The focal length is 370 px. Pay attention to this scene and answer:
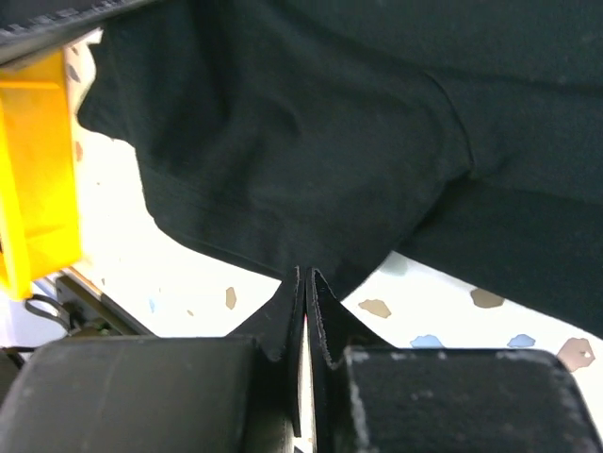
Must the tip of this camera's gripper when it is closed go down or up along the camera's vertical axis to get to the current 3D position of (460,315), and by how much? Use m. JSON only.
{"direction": "down", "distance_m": 0.021}

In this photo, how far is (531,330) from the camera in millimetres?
158

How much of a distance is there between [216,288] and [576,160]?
220mm

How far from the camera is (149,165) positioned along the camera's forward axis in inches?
6.48

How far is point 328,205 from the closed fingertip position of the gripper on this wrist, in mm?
37

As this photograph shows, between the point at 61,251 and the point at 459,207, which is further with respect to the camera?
the point at 61,251

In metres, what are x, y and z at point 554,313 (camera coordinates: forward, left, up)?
(0.147, -0.099, -0.033)

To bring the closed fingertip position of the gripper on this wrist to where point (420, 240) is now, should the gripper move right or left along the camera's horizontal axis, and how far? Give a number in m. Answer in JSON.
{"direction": "right", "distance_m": 0.051}

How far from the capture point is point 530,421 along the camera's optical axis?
0.030 metres

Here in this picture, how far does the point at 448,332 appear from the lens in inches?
7.03

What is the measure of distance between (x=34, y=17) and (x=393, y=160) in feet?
0.429

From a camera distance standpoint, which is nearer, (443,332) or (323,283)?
(323,283)

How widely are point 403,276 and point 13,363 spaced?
304 millimetres

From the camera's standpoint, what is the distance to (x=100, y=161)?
299mm

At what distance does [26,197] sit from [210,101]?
216mm

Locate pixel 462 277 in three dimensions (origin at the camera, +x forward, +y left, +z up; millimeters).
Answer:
(161, -67, -20)

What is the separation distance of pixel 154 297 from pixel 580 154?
30.5 cm

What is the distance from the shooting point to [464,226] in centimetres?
15.6

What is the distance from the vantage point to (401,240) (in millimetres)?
162

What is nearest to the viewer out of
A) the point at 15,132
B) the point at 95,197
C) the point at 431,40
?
the point at 431,40

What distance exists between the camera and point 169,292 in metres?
0.299

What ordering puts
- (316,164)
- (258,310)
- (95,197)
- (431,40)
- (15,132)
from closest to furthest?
(258,310), (431,40), (316,164), (15,132), (95,197)

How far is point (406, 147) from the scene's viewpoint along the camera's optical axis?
0.484 ft

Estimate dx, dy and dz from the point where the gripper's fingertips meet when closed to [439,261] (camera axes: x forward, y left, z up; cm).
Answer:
(1.5, -5.9, 0.5)

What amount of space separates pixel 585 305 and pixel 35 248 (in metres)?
0.383

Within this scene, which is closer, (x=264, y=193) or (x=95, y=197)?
(x=264, y=193)

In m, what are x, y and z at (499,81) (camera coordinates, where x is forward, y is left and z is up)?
(0.135, -0.070, 0.056)
